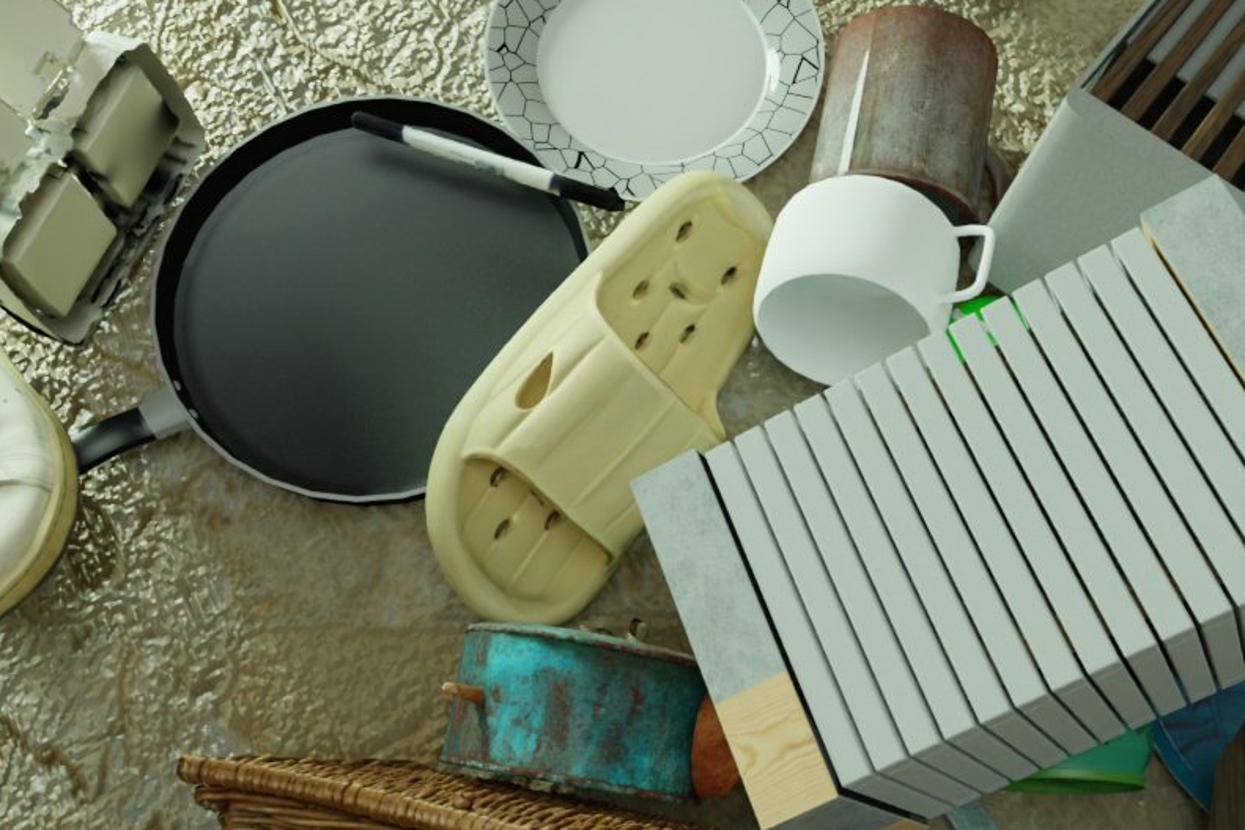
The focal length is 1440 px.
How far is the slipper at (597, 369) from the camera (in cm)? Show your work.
Edges: (761, 205), (453, 591)
Physical size across the view ≈ 23.7 cm
Apparent size = sqrt((761 - 453)^2 + (591 - 205)^2) = 494 px
Distance from the camera = focal length * physical size / apparent size = 1440 * 23.7 / 494 = 69.1 cm
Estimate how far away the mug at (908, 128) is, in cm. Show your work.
Edges: (956, 13), (956, 225)
Physical size across the view ≈ 11.1 cm
Apparent size = 225 - 13 = 212 px
Distance from the camera = focal length * physical size / apparent size = 1440 * 11.1 / 212 = 75.4 cm
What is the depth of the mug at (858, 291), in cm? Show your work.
Edges: (756, 282), (986, 282)
Physical size across the view ≈ 11.2 cm
Apparent size = 986 - 756 = 230 px
Distance from the camera = focal length * physical size / apparent size = 1440 * 11.2 / 230 = 70.1 cm
